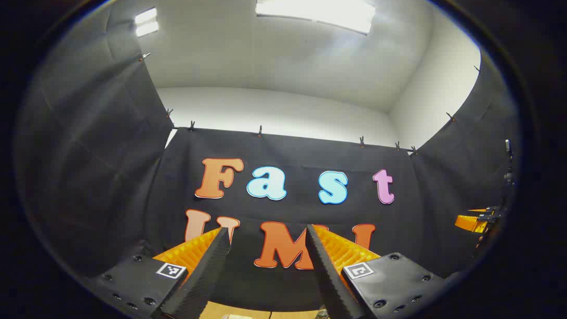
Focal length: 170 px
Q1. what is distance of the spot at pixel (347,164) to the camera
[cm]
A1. 91.2 cm.

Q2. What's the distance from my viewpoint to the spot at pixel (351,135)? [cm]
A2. 154.9 cm.

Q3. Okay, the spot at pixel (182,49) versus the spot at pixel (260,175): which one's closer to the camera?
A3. The spot at pixel (260,175).

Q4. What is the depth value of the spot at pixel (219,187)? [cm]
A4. 94.2 cm.

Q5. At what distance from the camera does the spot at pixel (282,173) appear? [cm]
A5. 96.9 cm.

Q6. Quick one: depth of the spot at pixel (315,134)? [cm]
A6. 146.4 cm.

